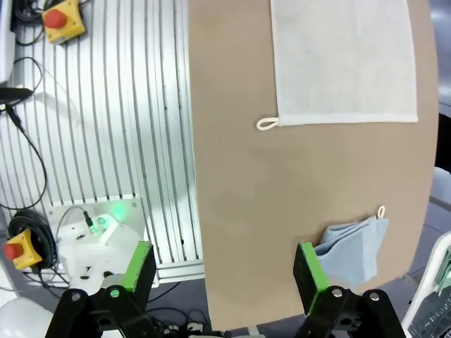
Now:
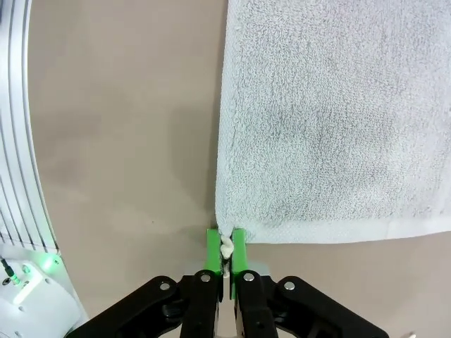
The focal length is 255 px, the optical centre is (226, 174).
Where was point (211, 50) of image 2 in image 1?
[270, 59]
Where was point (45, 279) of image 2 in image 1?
[120, 225]
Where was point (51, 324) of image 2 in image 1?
[130, 257]
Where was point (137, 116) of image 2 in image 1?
[247, 80]
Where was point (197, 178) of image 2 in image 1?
[267, 102]
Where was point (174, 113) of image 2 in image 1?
[260, 79]
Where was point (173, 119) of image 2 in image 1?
[259, 81]
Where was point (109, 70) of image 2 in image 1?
[236, 63]
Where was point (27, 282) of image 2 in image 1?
[105, 229]
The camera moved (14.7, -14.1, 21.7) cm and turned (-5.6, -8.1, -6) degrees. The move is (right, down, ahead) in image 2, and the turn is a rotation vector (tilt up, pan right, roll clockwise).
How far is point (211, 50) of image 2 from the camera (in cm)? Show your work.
Same point in image 1: (270, 59)
Lens distortion: too large to triangulate
Estimated depth ≈ 11.7 cm
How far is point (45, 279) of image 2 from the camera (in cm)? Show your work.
Same point in image 1: (120, 225)
Lens distortion: too large to triangulate
Estimated depth ≈ 33.0 cm
